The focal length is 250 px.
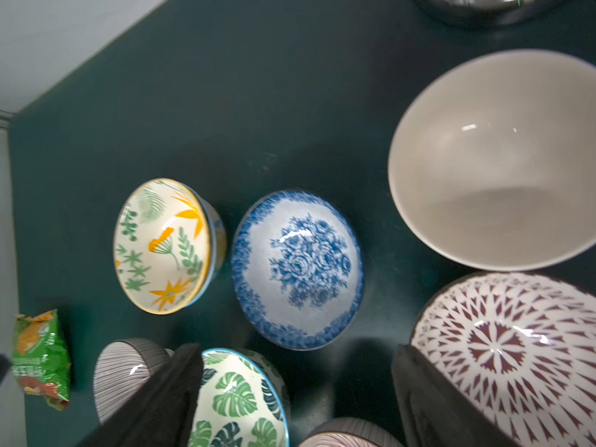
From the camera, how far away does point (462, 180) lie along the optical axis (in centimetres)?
20.1

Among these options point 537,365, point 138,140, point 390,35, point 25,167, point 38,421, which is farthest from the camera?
point 25,167

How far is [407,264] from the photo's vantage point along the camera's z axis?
222 mm

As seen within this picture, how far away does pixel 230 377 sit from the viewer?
0.884 feet

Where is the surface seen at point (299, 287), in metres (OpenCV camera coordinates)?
(0.001, 0.052, 0.224)

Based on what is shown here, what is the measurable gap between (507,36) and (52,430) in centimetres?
79.2

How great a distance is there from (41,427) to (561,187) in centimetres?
78.4

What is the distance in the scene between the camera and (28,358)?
38.0 centimetres

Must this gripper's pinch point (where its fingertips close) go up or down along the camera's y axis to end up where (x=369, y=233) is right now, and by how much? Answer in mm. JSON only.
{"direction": "up", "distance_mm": 41}

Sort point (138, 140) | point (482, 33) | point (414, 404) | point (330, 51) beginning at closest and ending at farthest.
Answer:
point (414, 404), point (482, 33), point (330, 51), point (138, 140)

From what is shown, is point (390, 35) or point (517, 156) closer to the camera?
point (517, 156)

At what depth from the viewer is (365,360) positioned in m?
0.233

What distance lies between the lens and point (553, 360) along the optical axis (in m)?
0.164

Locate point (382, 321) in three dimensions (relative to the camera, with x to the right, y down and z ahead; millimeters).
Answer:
(75, 81, 228)

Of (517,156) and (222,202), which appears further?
(222,202)

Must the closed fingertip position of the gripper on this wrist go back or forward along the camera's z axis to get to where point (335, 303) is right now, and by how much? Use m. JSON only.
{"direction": "forward", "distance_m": 0.111}

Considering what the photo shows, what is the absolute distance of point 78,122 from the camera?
418 mm

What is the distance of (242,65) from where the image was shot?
0.291 meters

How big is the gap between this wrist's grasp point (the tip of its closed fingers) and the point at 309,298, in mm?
126

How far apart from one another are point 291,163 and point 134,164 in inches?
10.07

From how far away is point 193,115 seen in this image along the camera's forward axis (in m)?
0.318

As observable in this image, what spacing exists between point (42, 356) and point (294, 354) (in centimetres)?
41.8

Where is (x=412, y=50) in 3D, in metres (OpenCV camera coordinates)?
(0.101, -0.143, 0.224)

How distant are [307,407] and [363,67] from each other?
1.025 ft

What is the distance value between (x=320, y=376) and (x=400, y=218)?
0.160 m

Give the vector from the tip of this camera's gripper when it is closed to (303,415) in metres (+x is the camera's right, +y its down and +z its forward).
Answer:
(0.008, 0.128, 0.156)

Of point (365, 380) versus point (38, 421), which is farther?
point (38, 421)
